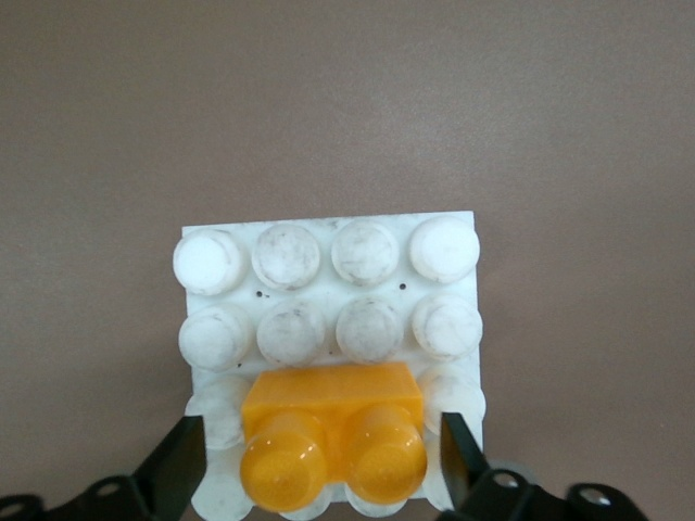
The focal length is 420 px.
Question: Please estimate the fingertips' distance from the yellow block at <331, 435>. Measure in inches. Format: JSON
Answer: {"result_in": 0.8}

